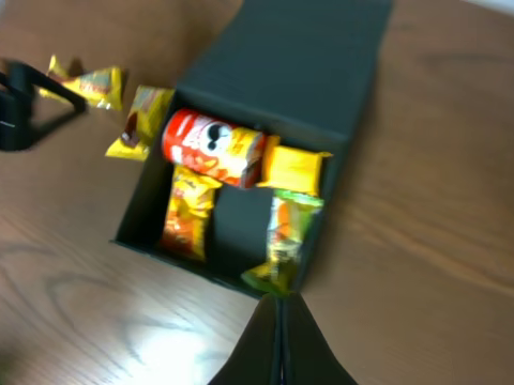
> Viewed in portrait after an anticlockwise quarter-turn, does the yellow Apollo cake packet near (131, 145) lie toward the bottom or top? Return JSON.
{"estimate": "bottom"}
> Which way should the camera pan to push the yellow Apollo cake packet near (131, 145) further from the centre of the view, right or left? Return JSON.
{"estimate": "right"}
